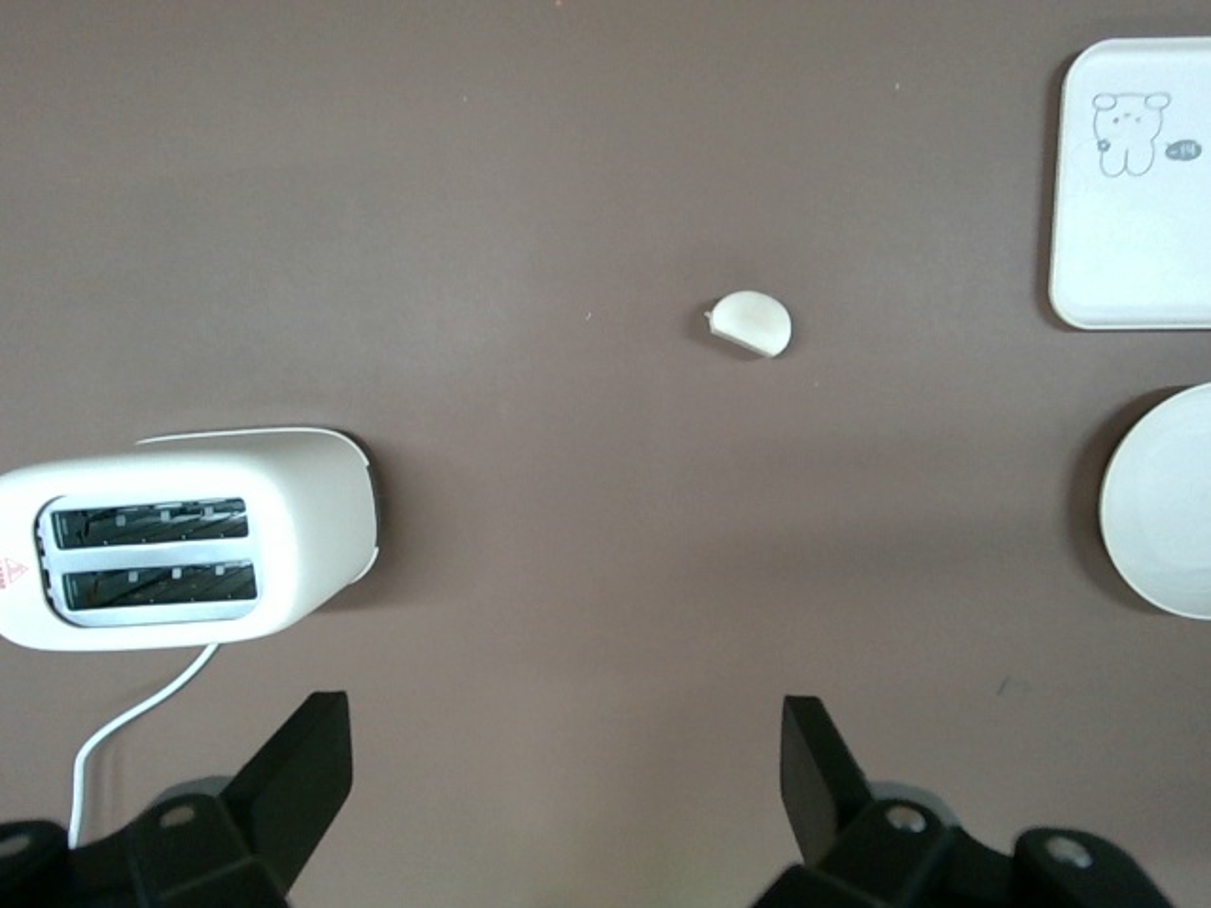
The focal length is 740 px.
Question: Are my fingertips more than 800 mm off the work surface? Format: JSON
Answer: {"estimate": false}

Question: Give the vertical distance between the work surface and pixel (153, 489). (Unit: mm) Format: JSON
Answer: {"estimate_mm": 148}

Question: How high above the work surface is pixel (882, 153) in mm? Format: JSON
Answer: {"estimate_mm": 0}

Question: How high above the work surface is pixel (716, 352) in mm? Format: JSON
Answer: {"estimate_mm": 0}

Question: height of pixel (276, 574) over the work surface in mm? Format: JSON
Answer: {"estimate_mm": 160}

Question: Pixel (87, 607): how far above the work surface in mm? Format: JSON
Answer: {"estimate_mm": 140}

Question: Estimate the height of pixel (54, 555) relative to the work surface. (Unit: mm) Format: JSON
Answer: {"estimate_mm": 147}

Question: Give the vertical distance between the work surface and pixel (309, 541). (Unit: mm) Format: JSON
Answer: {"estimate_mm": 141}

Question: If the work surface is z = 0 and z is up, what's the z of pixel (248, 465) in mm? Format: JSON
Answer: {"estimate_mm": 156}

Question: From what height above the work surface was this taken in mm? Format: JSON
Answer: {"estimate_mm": 621}

